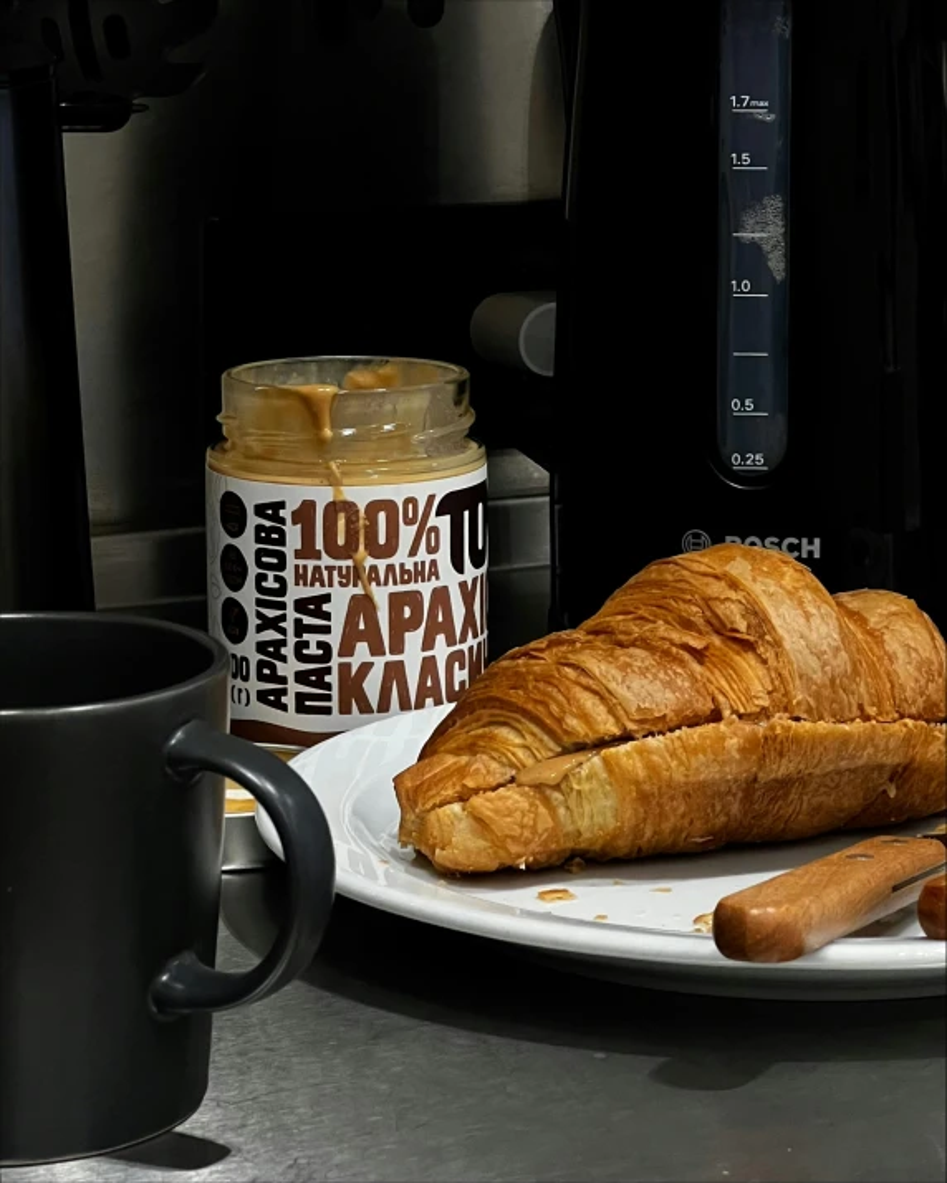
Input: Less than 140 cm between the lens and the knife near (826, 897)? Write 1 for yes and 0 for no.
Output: 1
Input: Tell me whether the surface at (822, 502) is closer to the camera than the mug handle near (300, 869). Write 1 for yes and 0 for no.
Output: 0
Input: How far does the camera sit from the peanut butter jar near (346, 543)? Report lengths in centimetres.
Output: 93.8 cm
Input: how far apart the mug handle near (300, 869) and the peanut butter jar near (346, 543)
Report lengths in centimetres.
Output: 24.8 cm
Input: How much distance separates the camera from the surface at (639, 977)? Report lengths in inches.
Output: 31.4 in
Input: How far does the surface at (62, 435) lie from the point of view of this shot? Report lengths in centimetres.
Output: 96.7 cm
